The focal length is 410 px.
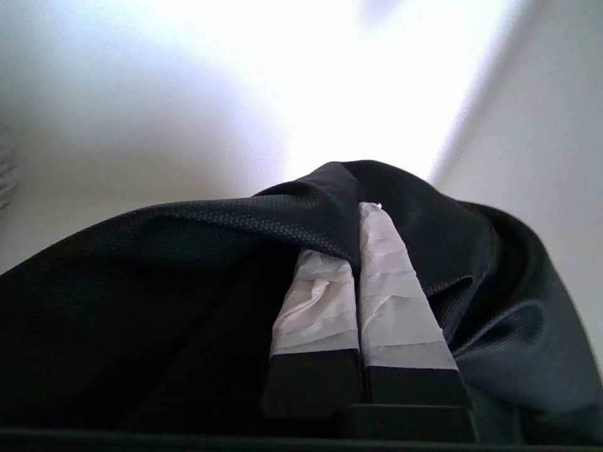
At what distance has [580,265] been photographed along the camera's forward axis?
0.530m

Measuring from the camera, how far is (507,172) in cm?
61.2

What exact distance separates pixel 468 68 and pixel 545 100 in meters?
0.115

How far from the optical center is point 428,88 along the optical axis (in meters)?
0.538

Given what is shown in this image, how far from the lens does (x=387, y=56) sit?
1.616ft

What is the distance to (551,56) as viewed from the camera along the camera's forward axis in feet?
1.710

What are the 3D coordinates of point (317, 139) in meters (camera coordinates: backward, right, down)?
(-0.534, 0.022, -0.113)

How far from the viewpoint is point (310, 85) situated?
48.7 cm

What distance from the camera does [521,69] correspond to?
0.541 m

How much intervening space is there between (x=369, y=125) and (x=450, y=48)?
138mm

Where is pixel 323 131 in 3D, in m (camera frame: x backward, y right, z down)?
(-0.530, 0.029, -0.123)

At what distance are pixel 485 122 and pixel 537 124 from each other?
0.069 meters

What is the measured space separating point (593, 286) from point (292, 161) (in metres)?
0.423

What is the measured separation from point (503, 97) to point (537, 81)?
0.045 metres

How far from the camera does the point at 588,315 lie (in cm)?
51.9

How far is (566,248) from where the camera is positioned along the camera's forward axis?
21.56 inches

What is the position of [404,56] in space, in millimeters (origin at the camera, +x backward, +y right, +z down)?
(-499, 128, -209)
